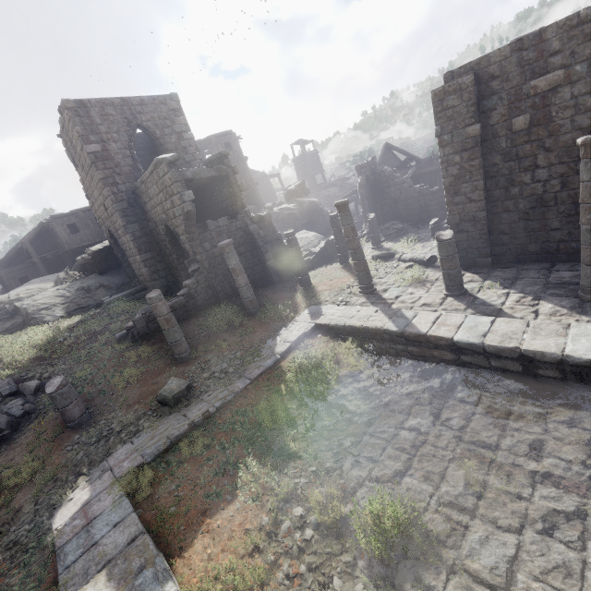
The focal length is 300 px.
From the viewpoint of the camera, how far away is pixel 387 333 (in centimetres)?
883

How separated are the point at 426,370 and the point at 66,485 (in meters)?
9.07

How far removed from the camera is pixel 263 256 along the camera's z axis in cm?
1569

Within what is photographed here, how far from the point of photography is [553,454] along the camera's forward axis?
473cm

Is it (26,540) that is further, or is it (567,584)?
(26,540)

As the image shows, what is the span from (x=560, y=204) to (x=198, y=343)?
525 inches

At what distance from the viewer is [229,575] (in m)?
4.45

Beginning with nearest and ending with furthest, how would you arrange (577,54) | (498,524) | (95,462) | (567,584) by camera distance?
(567,584) < (498,524) < (95,462) < (577,54)

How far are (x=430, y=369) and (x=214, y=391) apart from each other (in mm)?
6077

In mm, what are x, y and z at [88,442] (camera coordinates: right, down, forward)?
(-5634, 4003, 8031)

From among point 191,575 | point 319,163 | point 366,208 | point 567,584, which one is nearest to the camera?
point 567,584

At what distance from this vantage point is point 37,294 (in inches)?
786

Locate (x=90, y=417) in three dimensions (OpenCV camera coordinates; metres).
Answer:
(-6.14, 3.66, 8.84)

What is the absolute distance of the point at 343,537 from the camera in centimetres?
455

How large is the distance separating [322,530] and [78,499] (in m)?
5.51

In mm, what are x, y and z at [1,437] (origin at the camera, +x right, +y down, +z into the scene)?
(-8553, 4122, 8594)

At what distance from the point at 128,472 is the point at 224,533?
3119mm

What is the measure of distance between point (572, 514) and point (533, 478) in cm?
57

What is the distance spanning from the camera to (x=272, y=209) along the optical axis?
29406mm

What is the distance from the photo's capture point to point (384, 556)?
4188mm

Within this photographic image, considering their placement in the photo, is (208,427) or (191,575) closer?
(191,575)

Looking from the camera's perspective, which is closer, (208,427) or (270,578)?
(270,578)

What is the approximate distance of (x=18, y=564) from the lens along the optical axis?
543 centimetres
